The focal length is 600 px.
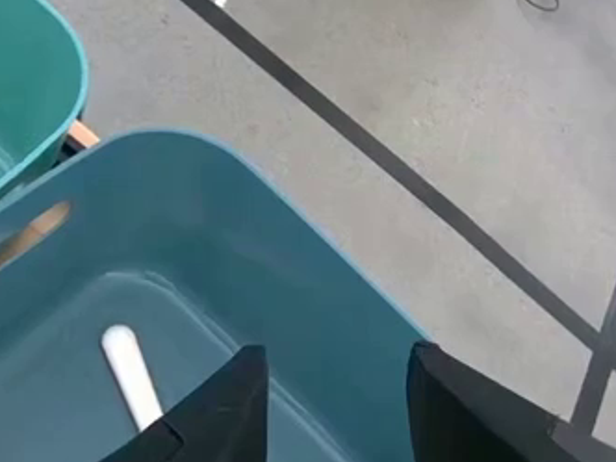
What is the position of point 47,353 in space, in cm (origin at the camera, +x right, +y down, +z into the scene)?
(-14.0, 6.6, 31.5)

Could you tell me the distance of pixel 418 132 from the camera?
1790 mm

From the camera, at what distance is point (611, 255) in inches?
75.42

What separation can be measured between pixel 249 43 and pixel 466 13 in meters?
0.896

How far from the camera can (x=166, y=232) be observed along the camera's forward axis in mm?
323

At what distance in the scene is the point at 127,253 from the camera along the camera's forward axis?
1.096ft

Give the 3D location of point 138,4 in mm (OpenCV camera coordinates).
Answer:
(-436, -578, 1559)

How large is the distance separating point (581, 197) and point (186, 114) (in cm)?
129.3

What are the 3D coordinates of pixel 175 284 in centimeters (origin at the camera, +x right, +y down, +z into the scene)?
(-7.8, 3.2, 35.2)

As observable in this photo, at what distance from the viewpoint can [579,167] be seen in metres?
2.045

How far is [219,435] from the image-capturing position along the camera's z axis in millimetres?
69

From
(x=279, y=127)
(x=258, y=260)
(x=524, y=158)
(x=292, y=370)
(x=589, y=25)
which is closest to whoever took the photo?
(x=258, y=260)

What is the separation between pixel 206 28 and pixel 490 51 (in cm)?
102.7

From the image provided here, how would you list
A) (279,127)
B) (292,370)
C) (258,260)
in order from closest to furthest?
(258,260), (292,370), (279,127)

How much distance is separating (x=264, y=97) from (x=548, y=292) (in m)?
0.960

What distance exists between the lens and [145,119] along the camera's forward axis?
141.5 cm

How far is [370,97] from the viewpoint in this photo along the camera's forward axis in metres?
1.772

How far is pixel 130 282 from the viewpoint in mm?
346

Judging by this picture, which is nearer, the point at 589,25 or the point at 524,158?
the point at 524,158

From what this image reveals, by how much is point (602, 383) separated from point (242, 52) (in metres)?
1.328

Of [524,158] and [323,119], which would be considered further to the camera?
[524,158]

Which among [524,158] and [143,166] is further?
[524,158]

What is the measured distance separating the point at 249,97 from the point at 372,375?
1.352 meters
